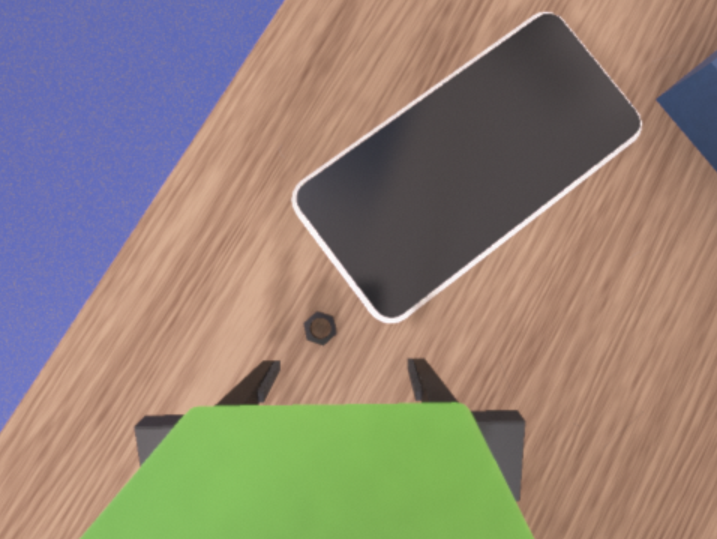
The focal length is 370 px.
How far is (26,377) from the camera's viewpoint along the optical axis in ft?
3.45

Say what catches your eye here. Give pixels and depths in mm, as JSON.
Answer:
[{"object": "phone", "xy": [465, 165], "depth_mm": 160}, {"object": "nut", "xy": [309, 331], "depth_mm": 153}]

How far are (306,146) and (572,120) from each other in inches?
4.72

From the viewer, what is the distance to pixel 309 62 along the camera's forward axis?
0.17 metres

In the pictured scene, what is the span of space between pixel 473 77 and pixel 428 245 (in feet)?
0.26

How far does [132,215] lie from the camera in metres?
1.10

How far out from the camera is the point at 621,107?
6.49 inches

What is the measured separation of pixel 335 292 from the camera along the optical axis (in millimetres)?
161

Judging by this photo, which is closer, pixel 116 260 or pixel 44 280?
pixel 116 260

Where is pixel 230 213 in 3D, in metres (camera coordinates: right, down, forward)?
(-0.057, -0.025, 0.163)

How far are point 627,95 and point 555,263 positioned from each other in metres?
0.09

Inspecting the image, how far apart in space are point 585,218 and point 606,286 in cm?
3.2

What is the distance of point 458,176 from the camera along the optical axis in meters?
0.16

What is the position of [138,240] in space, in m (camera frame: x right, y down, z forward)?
(-0.095, -0.012, 0.160)

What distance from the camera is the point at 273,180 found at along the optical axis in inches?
6.49

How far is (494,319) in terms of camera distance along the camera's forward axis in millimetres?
162
